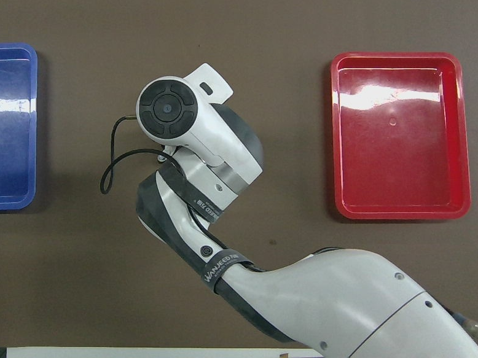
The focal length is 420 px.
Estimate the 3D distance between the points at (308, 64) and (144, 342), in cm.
64.8
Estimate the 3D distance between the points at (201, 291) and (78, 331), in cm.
24.8
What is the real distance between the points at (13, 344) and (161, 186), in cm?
55.2
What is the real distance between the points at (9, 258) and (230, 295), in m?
0.565
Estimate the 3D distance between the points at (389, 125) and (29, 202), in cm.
73.3
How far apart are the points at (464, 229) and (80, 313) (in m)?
0.775
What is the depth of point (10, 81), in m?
0.875
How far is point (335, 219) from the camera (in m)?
0.840
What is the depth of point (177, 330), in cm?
81.4
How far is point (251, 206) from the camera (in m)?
0.843
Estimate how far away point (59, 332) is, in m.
0.814
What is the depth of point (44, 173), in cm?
84.8
